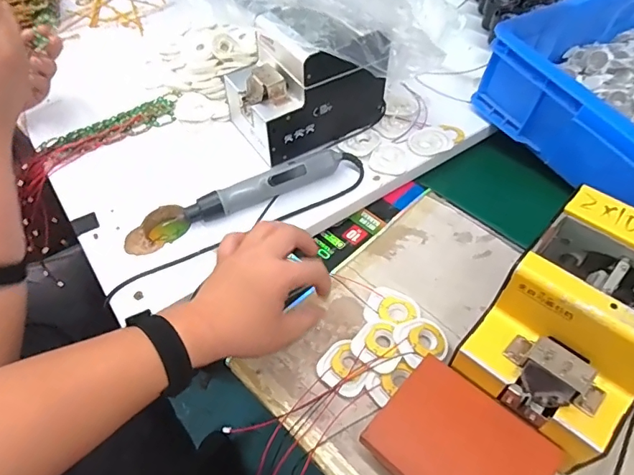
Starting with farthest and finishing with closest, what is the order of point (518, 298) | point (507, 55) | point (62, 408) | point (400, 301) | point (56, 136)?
point (56, 136) > point (507, 55) > point (400, 301) > point (518, 298) > point (62, 408)

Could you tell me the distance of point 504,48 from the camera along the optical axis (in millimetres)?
597

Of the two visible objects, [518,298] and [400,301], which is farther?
[400,301]

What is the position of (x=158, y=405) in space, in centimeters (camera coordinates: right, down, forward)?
(-18.9, 19.9, 53.6)

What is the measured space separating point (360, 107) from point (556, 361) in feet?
1.28

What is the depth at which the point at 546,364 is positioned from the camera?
0.38 metres

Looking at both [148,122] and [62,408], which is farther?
[148,122]

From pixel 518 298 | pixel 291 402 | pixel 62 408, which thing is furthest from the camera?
pixel 291 402

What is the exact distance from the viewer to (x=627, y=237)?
40.1 cm

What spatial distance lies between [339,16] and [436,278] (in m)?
0.32

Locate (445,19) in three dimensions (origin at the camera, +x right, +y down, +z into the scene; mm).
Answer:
(211, -363, 780)

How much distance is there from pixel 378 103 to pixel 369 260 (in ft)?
0.74

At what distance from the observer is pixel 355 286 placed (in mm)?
537

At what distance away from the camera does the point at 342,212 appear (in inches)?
23.29

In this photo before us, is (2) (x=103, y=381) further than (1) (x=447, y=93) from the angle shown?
No

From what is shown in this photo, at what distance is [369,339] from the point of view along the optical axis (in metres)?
0.48

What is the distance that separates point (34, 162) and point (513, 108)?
66.1 centimetres

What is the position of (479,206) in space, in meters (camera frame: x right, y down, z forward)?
(0.278, -0.054, 0.817)

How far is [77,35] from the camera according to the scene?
0.82 metres

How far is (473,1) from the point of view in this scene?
865 mm

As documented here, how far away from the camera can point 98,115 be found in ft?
2.32

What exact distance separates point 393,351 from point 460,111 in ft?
1.29

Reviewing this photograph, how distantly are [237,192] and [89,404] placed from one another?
295 millimetres
